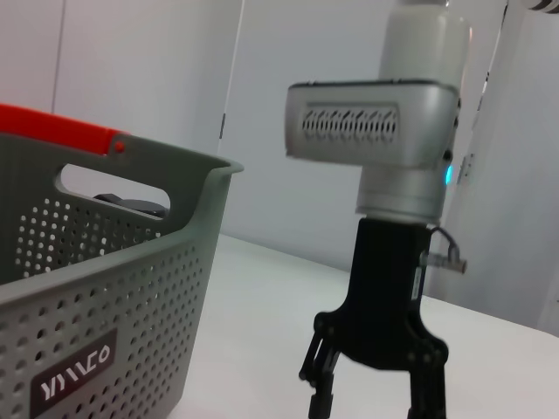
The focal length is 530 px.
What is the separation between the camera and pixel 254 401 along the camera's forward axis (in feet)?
1.44

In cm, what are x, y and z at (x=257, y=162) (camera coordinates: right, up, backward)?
(-2.8, 8.3, -88.0)

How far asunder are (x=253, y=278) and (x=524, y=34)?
1.720 ft

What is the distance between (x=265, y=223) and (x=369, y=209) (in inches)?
24.57

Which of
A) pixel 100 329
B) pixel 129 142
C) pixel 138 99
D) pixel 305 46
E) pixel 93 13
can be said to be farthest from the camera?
pixel 305 46

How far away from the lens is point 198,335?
53.0 cm

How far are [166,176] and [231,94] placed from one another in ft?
1.57

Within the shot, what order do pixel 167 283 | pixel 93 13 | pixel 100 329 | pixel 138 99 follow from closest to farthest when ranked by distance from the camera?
pixel 100 329 → pixel 167 283 → pixel 93 13 → pixel 138 99

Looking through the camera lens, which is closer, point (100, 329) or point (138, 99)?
point (100, 329)

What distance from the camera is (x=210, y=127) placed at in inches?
34.06

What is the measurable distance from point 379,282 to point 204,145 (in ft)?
2.08

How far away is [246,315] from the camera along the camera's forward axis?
0.60 m

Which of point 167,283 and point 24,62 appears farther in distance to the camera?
point 24,62

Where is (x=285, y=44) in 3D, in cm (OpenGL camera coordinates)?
(1.7, 26.7, -84.1)

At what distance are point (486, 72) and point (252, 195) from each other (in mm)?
402

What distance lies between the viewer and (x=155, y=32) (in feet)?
2.21

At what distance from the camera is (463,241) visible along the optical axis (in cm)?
84.7

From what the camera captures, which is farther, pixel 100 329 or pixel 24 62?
pixel 24 62

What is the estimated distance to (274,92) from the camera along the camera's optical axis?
0.86 metres

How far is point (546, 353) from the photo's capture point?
0.67 metres

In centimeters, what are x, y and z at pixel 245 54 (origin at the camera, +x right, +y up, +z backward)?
(-4.5, 25.5, -85.9)

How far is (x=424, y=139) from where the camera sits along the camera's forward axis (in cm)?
23.5

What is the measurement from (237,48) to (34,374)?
0.72 metres
